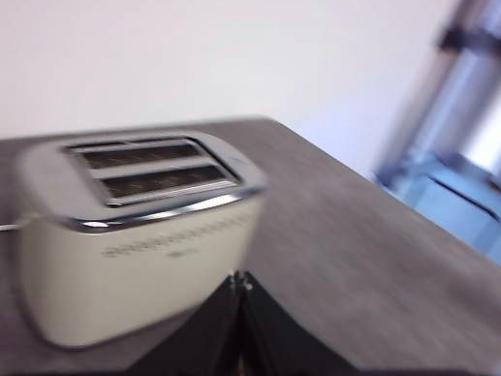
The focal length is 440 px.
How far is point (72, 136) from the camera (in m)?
0.854
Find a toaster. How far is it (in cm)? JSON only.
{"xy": [139, 222], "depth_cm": 39.3}
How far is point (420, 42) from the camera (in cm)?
150.1
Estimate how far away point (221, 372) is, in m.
0.095
